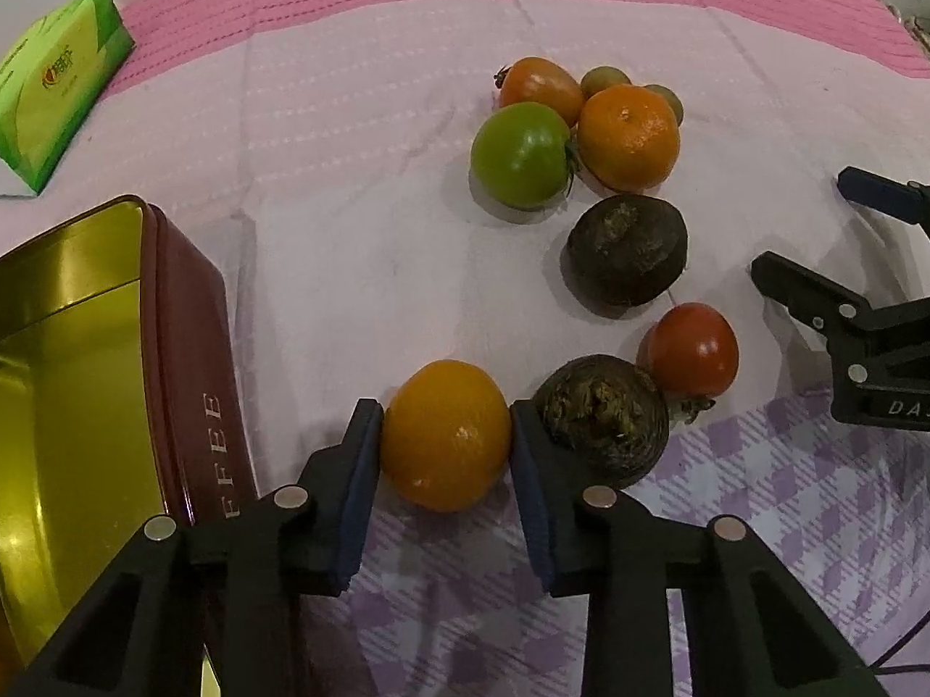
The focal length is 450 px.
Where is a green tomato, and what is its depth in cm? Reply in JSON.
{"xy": [522, 154], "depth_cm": 13.4}
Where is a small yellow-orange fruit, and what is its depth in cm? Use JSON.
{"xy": [447, 433], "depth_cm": 10.0}
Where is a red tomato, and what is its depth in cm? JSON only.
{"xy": [692, 350], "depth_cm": 11.3}
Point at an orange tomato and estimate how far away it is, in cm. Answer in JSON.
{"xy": [538, 85], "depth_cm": 14.8}
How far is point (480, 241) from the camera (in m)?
0.153
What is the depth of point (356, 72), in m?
0.190
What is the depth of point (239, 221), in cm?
15.9
